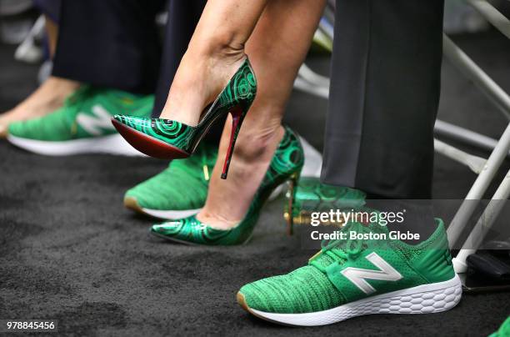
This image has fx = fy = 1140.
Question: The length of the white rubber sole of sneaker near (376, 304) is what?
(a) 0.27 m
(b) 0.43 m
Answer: a

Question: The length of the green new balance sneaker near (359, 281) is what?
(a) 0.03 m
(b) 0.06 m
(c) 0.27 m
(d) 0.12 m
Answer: c

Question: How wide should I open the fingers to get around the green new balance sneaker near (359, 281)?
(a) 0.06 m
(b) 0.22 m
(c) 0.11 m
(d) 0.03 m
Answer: c

